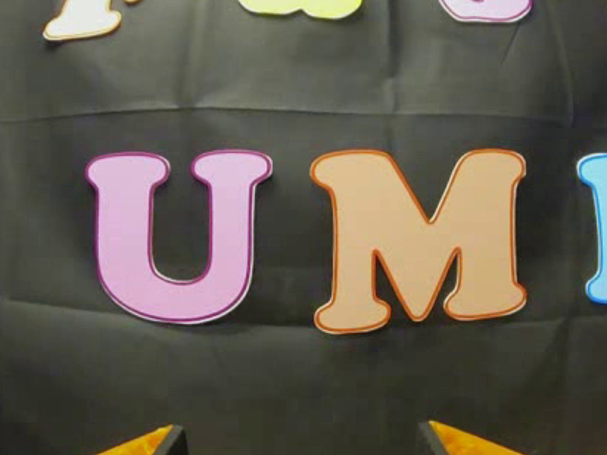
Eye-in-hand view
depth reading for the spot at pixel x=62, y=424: 618 millimeters
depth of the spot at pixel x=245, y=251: 648 millimeters
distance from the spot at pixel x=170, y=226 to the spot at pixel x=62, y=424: 417 millimeters
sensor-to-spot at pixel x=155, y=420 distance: 626 millimeters
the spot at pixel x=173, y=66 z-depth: 706 millimeters
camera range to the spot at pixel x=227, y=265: 648 millimeters
